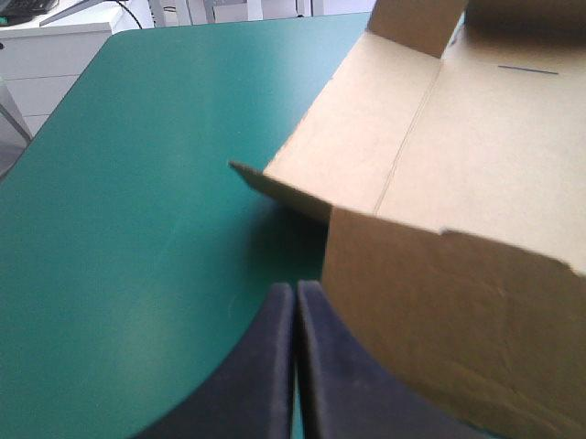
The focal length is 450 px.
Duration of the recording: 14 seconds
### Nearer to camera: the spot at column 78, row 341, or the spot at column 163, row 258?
spot at column 78, row 341

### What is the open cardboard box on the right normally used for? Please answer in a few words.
Storing or shipping items

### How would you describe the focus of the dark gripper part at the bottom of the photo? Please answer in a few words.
Blurred and out of focus

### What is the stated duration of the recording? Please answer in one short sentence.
The stated duration of the recording is 14 seconds.

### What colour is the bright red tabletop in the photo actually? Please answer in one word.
Green

